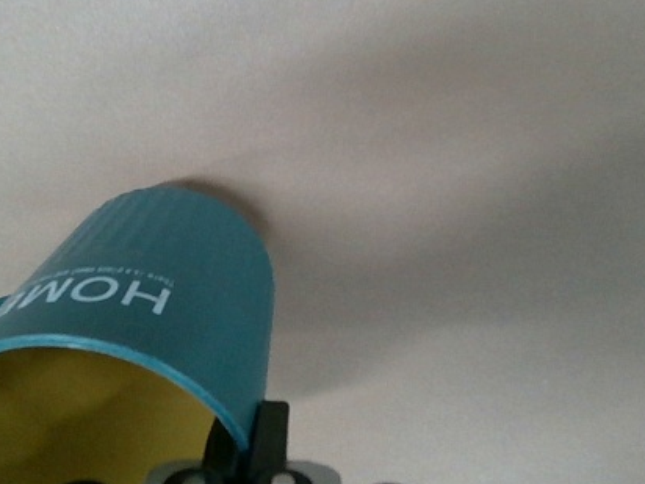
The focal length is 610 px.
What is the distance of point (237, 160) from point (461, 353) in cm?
12.1

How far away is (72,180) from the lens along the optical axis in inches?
9.02

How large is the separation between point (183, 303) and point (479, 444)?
181mm

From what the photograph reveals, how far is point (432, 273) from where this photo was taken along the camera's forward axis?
0.787 feet

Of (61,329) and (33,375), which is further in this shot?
(33,375)

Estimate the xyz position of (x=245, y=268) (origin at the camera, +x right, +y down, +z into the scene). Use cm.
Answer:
(-2.3, 0.8, 18.3)

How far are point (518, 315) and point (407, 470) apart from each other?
92 mm

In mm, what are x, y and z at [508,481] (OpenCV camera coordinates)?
(83, 108, 280)

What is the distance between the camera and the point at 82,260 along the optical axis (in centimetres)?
14.9

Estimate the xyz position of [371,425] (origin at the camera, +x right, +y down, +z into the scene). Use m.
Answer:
(0.022, 0.081, 0.272)

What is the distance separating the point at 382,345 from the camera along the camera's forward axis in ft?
0.84

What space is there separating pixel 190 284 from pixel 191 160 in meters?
0.08

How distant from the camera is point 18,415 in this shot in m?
0.17

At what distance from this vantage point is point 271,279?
0.703ft

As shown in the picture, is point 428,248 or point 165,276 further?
point 428,248

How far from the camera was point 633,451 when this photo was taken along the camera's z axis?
0.27m

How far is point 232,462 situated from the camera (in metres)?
0.13

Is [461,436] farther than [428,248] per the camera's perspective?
Yes

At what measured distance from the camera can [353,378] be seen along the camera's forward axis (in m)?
0.26

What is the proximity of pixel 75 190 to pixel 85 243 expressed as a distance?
0.263 ft

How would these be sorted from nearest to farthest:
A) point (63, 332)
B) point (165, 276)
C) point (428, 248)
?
point (63, 332)
point (165, 276)
point (428, 248)

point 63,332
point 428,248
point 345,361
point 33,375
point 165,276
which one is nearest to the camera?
point 63,332

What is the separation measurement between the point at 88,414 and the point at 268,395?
92 mm
